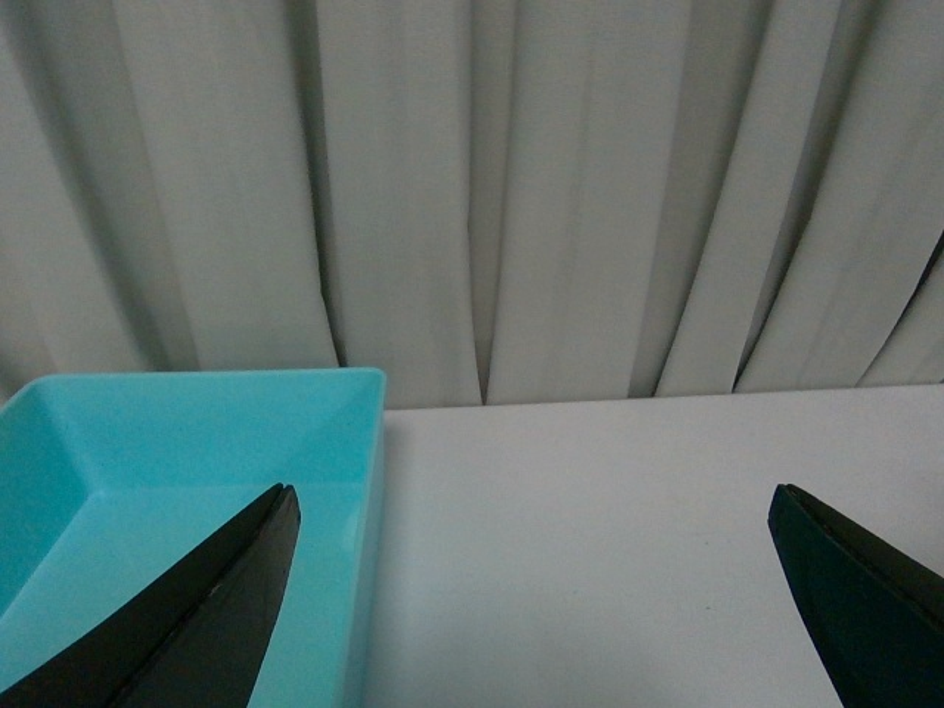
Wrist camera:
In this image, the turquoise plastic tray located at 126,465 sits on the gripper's left.
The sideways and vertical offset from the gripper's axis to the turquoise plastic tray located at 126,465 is 0.27 m to the left and 0.22 m down.
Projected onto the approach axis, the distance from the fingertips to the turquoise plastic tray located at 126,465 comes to 0.27 m.
